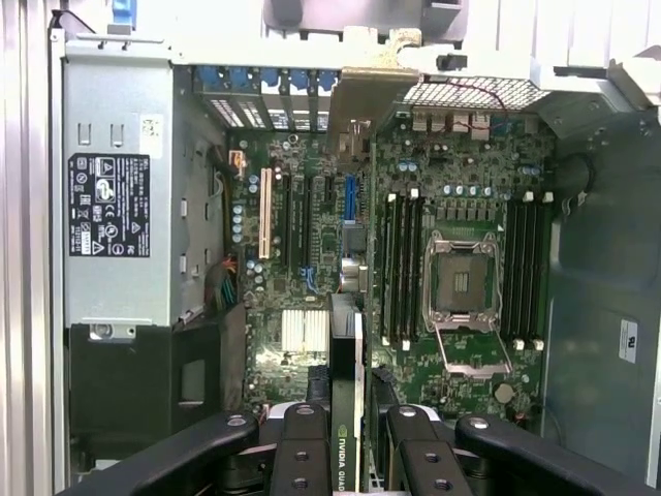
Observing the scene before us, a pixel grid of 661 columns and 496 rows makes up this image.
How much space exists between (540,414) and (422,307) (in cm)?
16.8

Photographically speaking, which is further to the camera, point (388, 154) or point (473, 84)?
point (388, 154)

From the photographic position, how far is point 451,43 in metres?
0.418

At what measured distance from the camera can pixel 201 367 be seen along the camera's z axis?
282 millimetres

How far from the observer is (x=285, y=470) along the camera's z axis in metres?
0.078

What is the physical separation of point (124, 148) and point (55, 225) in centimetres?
6.5

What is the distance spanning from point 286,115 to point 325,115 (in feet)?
0.108

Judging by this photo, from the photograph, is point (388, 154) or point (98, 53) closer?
point (98, 53)

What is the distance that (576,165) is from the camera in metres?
0.373

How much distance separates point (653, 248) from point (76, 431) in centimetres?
40.7

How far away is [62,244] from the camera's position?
0.251 m

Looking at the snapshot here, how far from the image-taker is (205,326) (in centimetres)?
28.1

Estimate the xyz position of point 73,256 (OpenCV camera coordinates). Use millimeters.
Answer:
(-161, 3, 253)

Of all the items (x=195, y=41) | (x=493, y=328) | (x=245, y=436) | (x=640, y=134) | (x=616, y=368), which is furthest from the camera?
(x=493, y=328)

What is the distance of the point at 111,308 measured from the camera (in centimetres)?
25.6

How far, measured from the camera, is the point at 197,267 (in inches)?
12.68

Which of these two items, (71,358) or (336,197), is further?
(336,197)

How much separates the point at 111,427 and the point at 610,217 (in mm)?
402

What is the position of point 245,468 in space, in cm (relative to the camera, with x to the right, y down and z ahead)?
(-1.9, 5.0, 9.3)

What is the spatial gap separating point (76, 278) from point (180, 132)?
114 mm

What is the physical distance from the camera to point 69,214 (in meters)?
0.251

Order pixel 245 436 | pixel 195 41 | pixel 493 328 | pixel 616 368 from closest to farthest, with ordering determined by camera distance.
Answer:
1. pixel 245 436
2. pixel 195 41
3. pixel 616 368
4. pixel 493 328

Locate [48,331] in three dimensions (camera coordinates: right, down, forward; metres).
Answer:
(-0.285, 0.079, 0.407)
